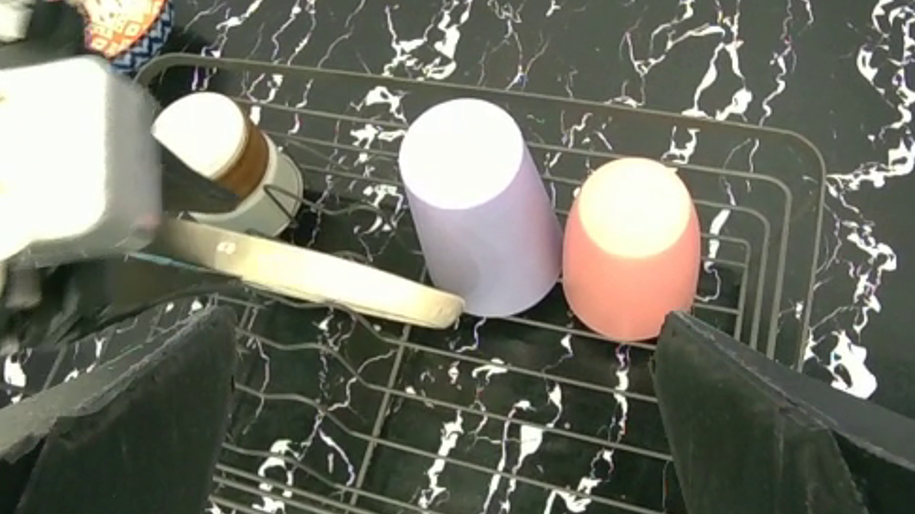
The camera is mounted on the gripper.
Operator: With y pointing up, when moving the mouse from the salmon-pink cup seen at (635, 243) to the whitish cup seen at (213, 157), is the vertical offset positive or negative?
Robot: positive
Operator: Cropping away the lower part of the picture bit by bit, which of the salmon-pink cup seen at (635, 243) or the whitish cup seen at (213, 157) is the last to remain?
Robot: the whitish cup
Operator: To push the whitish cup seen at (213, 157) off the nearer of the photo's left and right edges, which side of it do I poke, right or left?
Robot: right
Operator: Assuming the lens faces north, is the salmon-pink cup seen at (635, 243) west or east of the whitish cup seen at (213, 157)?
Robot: east
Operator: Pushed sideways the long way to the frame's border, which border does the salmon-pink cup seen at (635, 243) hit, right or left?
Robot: left
